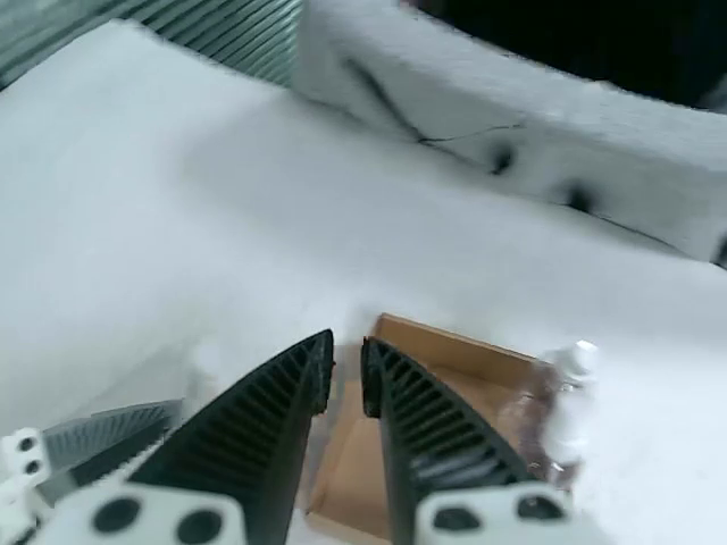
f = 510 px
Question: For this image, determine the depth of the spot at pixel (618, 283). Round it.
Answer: Around 46 centimeters

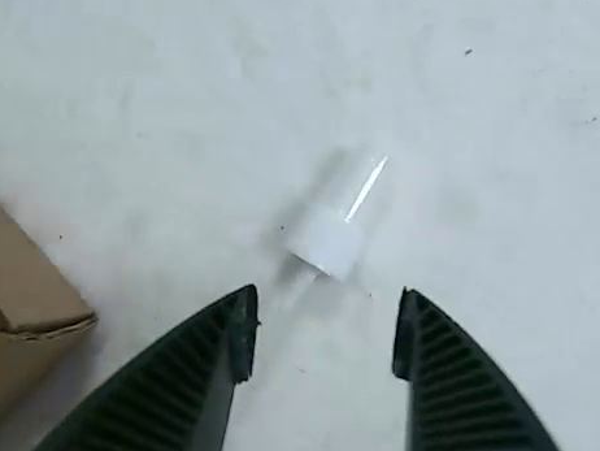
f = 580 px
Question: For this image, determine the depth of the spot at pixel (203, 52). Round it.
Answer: Around 21 centimeters

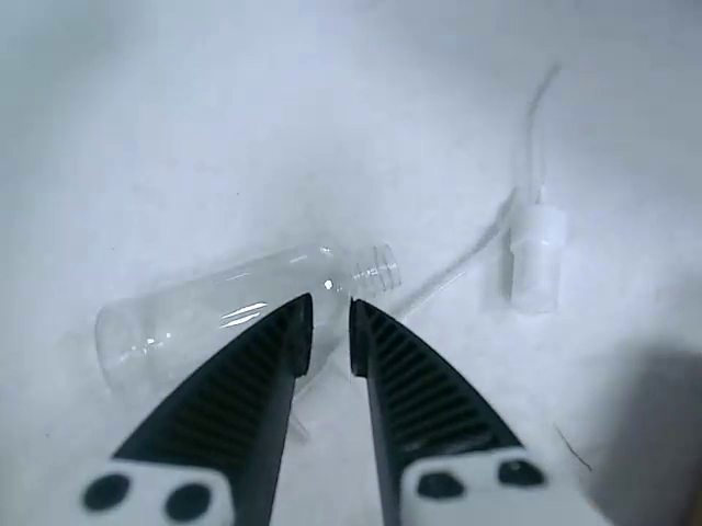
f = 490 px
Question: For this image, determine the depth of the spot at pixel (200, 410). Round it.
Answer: Around 10 centimeters

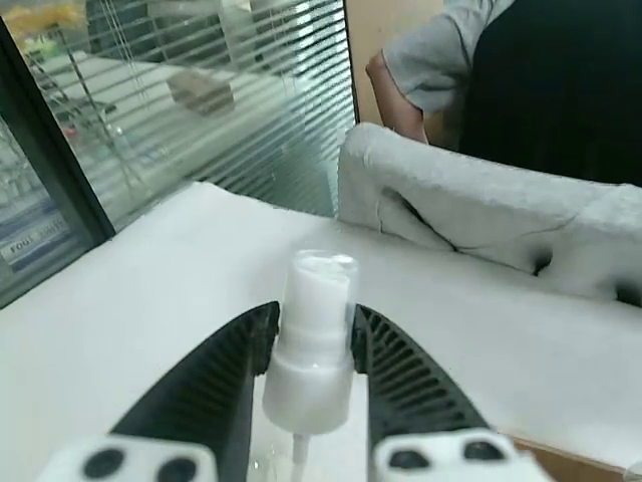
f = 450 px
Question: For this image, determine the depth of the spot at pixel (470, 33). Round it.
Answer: Around 62 centimeters

